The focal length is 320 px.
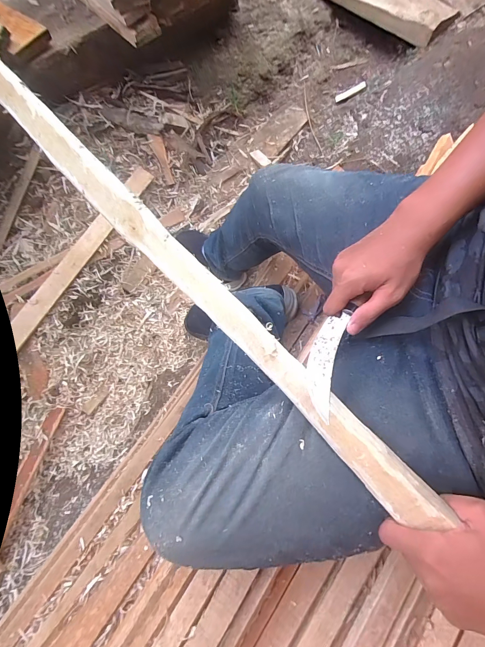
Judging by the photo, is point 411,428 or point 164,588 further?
point 164,588

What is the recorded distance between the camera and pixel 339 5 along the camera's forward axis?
126.1 centimetres

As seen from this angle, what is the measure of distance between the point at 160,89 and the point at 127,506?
1222 mm

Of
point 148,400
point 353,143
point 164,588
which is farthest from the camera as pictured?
point 353,143

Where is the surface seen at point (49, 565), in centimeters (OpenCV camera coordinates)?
(-37.2, 47.0, 62.5)

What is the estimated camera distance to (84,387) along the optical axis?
2.992ft

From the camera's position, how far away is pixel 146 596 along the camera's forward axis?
42.1 cm

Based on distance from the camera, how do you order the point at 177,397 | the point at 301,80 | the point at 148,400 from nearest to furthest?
the point at 177,397, the point at 148,400, the point at 301,80

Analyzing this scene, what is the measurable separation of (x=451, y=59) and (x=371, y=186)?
3.826 feet

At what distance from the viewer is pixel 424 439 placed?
293mm

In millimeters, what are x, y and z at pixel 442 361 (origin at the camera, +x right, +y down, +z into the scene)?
(194, 37, 296)

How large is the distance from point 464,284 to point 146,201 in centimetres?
95.5

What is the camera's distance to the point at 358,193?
1.459 feet

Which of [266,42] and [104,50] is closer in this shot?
[104,50]

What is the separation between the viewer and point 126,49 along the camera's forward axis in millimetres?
962

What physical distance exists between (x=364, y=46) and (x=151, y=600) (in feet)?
6.035

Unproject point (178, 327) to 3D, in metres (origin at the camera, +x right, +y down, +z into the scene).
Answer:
(-0.191, 0.013, 0.966)

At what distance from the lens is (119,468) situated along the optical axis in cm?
69.2

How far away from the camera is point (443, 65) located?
1121 mm

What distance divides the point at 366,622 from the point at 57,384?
34.30 inches

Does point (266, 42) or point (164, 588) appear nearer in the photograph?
point (164, 588)

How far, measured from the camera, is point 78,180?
443 millimetres

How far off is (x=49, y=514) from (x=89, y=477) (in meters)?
0.120
